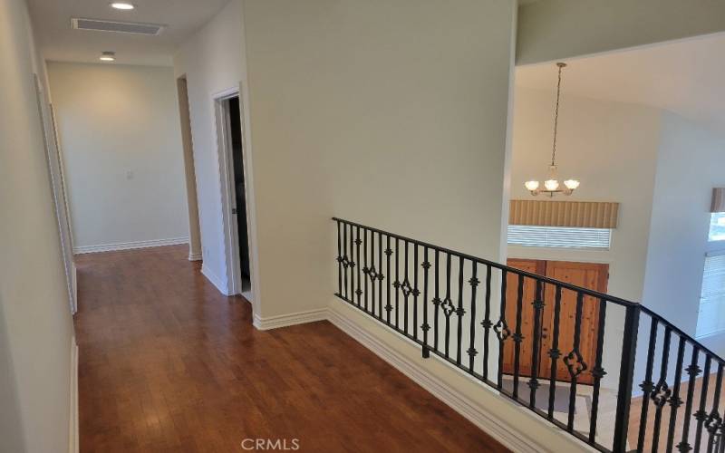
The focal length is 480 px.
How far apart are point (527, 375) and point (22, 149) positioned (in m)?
8.47

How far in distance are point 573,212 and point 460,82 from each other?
14.8ft

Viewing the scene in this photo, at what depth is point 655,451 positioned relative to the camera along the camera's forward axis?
78.0 inches

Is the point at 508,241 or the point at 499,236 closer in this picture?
the point at 499,236

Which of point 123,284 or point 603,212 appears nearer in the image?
point 123,284

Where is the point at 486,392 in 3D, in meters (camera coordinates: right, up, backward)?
(0.68, -0.91, -2.60)

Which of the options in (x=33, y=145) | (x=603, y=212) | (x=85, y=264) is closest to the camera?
(x=33, y=145)

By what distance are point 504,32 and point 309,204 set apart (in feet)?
7.69

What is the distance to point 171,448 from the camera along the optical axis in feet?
7.88

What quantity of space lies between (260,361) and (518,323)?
1834 millimetres

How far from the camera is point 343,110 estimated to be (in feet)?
13.0

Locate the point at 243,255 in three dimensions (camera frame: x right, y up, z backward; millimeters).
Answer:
(-1362, -337, -5434)

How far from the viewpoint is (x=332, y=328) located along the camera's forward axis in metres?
3.92

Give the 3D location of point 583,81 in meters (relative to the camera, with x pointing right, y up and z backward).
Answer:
(3.00, 1.97, -6.47)

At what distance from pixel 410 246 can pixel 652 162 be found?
4.87m

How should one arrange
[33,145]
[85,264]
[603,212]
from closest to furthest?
[33,145] < [85,264] < [603,212]

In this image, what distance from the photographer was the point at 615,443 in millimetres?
2049

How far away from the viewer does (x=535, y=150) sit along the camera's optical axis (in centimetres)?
799

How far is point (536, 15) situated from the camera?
4.55 metres

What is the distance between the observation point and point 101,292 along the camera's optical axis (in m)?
5.00

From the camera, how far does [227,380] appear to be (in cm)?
307

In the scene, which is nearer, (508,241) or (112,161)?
(112,161)

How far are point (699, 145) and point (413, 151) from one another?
231 inches
